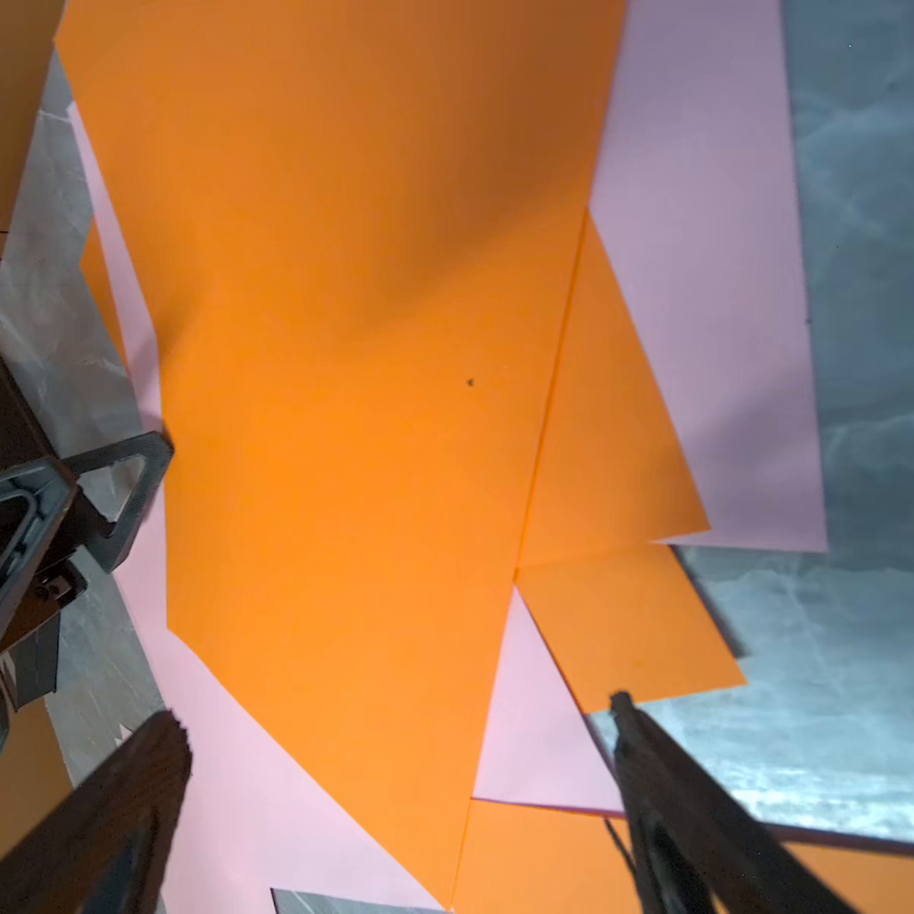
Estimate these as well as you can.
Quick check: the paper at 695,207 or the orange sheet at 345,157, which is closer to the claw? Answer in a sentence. The paper is nearest.
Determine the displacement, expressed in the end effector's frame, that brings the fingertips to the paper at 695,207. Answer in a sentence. You'd move 2.5 inches right, 3.2 inches up and 2.2 inches forward.
